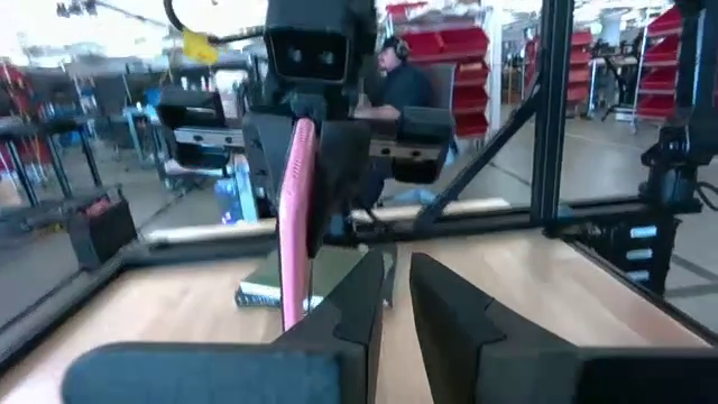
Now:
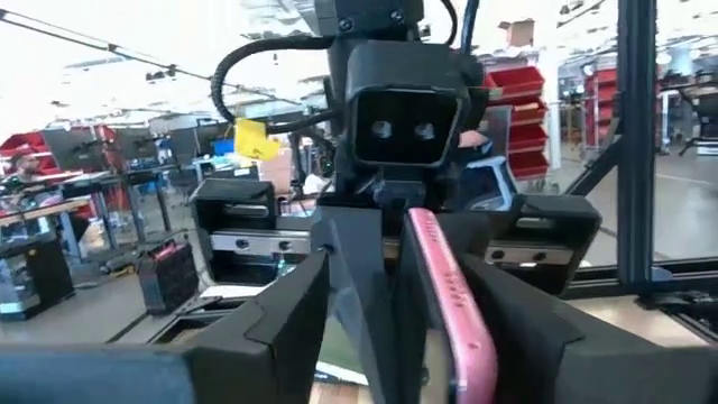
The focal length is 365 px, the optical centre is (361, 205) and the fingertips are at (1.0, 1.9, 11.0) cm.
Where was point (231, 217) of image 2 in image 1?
[189, 117]
